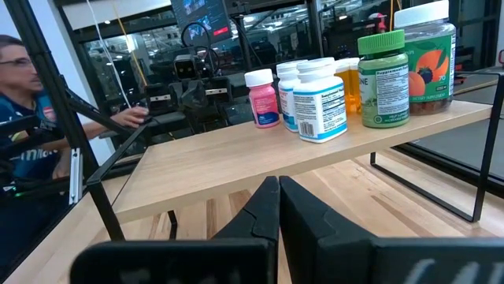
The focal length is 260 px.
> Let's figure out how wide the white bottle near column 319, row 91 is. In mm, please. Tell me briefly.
Around 53 mm across.
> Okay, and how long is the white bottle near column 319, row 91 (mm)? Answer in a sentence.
I'd guess 85 mm.
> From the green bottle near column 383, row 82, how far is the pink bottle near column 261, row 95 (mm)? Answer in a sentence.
It's about 156 mm.
